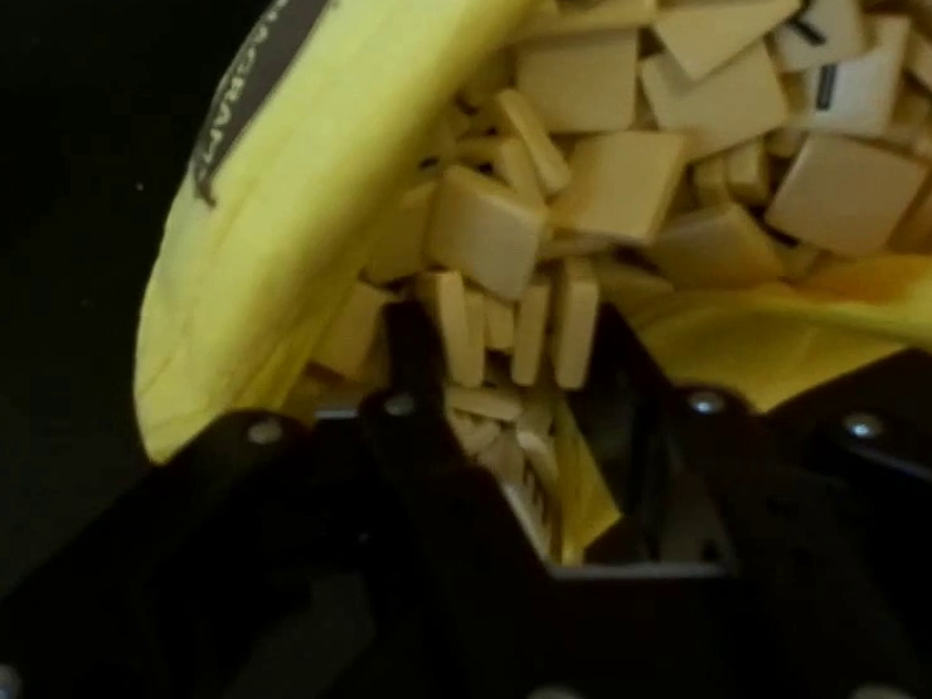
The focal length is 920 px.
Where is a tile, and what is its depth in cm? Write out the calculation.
Location: (850, 187)
Edges: (789, 170), (899, 218)
Apparent span = sqrt((899 - 789)^2 + (218 - 170)^2) = 120 px
Physical span: about 2.0 cm
Distance from the camera = focal length * physical span / apparent span = 920 * 2.0 / 120 = 15.3 cm
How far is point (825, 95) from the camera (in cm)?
14.0
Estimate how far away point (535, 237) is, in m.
0.14
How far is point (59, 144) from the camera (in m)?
0.17
